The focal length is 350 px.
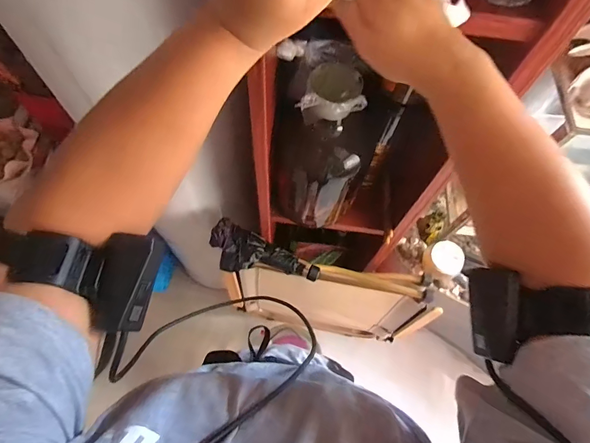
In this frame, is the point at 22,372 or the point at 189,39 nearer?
the point at 22,372

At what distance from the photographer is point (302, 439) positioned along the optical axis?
248mm

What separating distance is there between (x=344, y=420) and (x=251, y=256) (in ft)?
1.816

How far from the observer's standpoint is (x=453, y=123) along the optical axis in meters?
0.279

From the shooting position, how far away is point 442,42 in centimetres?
26.3

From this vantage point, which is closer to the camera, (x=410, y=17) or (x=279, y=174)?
(x=410, y=17)

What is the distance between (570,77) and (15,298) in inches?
35.94

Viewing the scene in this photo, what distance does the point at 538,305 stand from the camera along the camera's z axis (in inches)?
10.32

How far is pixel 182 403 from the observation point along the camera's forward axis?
26.9cm

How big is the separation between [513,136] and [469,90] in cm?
4.7

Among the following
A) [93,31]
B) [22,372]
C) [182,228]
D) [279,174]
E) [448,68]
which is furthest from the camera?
[182,228]

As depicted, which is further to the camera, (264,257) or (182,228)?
(182,228)

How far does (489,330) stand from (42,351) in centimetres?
30.9

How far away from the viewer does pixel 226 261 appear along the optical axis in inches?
30.93

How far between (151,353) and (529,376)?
119.5 cm

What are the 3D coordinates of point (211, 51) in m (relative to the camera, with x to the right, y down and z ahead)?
(-0.057, -0.115, 0.239)

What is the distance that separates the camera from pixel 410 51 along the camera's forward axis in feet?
0.892

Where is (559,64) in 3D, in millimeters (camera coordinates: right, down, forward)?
(523, -310, 695)

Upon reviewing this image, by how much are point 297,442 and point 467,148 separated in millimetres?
254

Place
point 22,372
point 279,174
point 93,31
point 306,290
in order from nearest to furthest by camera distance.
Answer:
point 22,372 → point 93,31 → point 279,174 → point 306,290

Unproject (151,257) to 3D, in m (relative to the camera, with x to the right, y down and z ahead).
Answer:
(-0.106, 0.027, 0.261)

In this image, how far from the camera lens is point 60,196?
0.243 m

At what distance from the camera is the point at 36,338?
0.687ft
